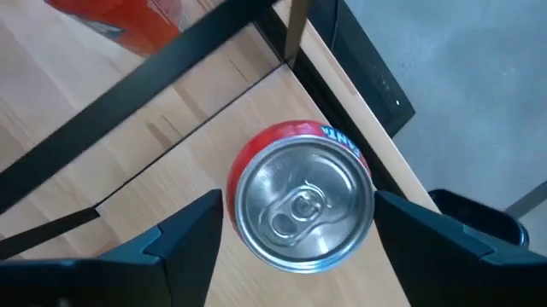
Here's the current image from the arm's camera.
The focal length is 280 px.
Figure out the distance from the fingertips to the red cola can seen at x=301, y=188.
around 0.7 centimetres
